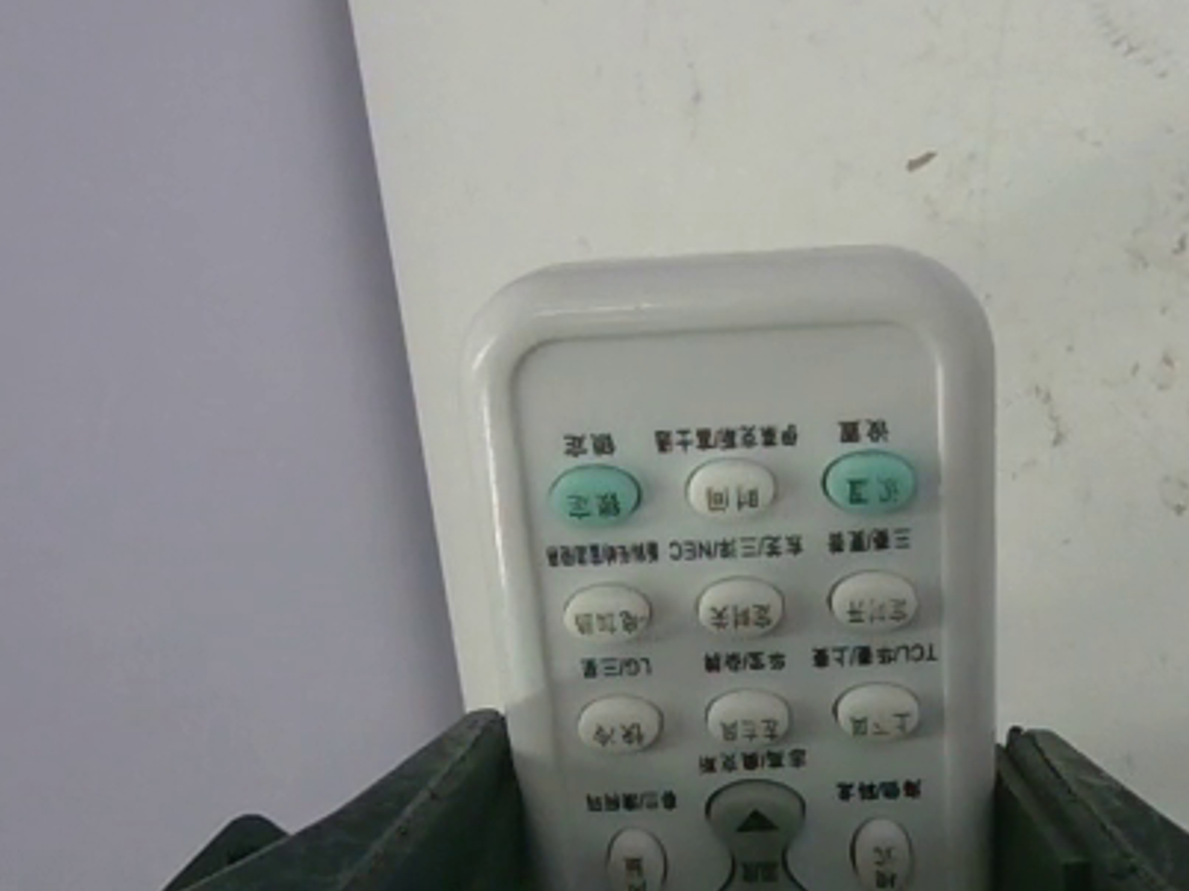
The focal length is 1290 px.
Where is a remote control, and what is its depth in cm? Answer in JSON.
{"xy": [730, 399], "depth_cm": 11.5}
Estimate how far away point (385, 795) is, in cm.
11.5
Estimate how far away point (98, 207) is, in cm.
64.2
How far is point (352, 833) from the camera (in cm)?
10.3
